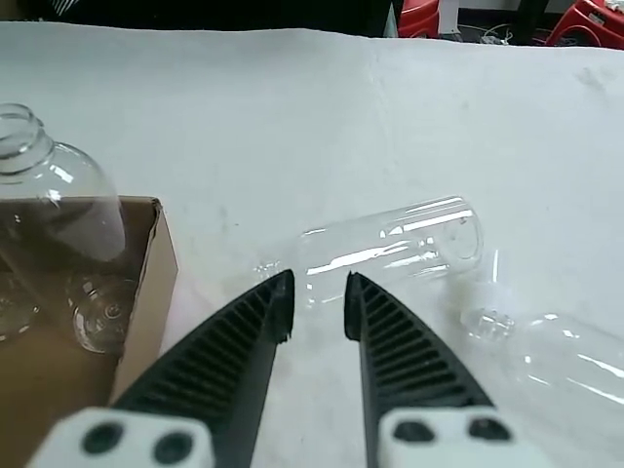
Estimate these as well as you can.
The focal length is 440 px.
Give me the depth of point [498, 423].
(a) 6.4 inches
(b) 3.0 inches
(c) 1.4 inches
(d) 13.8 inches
b
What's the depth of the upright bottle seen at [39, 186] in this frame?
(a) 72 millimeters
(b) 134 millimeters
b
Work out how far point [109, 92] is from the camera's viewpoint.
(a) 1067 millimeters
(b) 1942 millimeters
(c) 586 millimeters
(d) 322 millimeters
d
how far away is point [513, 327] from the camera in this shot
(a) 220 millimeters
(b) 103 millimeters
a
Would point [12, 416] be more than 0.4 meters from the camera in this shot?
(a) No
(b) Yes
a
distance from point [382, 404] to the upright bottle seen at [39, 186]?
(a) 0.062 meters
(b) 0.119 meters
b
